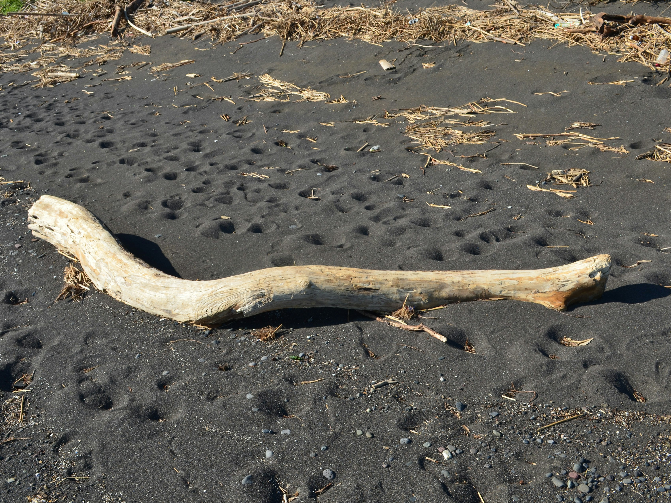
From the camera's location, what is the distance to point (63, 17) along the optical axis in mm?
10867

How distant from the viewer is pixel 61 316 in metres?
3.33

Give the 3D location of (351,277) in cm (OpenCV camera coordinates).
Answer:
(9, 16, 310)

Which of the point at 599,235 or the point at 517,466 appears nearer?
the point at 517,466

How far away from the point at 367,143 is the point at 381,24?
3082 mm

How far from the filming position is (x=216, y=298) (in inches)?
121

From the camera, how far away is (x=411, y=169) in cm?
514

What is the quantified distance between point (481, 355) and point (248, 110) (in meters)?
4.98

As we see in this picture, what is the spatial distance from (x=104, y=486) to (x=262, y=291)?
1.28m

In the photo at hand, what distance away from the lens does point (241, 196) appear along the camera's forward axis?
465cm

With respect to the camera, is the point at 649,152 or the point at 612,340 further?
the point at 649,152

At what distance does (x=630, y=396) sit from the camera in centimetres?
261

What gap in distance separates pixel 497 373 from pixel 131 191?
3.68 metres

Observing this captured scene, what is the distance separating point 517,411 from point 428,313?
2.68 feet

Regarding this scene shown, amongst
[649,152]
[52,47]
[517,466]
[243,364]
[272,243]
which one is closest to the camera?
[517,466]

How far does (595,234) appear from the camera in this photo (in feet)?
13.2

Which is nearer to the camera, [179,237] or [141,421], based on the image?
[141,421]

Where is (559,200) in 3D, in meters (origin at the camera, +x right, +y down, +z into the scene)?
(1.95, -0.45, 4.52)

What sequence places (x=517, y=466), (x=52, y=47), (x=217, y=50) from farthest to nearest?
(x=52, y=47) → (x=217, y=50) → (x=517, y=466)

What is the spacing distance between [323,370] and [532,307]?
1.35 metres

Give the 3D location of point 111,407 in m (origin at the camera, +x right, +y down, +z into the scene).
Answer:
(-1.17, 0.82, 2.63)

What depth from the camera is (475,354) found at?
9.50 ft

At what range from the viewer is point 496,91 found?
248 inches
